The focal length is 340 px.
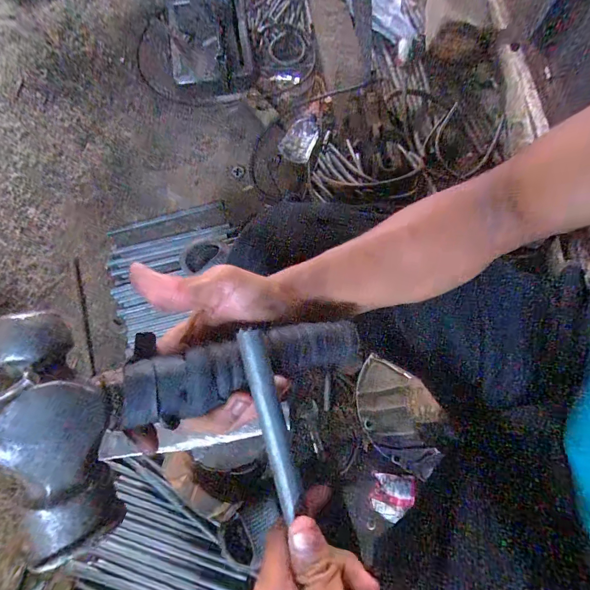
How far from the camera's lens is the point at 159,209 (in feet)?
3.355

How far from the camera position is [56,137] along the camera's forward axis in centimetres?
112.6

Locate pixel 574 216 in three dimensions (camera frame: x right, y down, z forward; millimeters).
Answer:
(205, -58, 251)

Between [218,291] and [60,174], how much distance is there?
116.0cm

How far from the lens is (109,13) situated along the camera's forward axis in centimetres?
141.2

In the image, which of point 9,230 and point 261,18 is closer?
point 9,230

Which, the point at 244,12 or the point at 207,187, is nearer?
the point at 207,187

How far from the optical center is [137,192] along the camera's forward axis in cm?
103.8

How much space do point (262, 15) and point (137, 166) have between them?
727 millimetres

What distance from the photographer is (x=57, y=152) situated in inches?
43.50

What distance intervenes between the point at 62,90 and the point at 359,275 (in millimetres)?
1419

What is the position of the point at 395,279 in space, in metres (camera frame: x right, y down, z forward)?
(0.090, -0.014, 0.303)

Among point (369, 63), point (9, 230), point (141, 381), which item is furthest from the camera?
point (369, 63)

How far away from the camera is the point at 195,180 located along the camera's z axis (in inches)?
40.70

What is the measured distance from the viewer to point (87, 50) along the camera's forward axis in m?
1.262

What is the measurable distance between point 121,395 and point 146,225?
93.0 cm

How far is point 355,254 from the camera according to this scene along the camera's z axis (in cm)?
29.4

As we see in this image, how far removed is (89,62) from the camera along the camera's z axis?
1238 millimetres

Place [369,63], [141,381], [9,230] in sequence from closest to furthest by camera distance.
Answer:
1. [141,381]
2. [9,230]
3. [369,63]

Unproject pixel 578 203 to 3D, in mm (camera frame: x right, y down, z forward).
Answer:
(202, -65, 244)

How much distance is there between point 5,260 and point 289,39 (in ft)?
3.838

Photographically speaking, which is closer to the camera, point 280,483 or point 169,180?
point 280,483

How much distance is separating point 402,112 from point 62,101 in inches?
44.63
